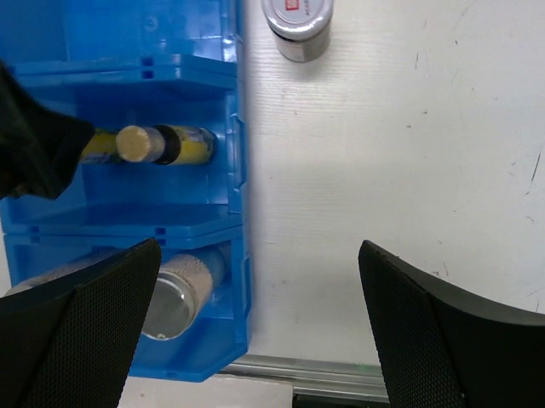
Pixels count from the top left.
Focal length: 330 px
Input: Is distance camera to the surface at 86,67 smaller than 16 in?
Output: yes
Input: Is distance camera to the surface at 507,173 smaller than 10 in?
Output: no
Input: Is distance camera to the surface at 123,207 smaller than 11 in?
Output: no
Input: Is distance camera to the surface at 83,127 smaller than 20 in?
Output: yes
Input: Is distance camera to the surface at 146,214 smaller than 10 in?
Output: no
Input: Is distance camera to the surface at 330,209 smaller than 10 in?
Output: no
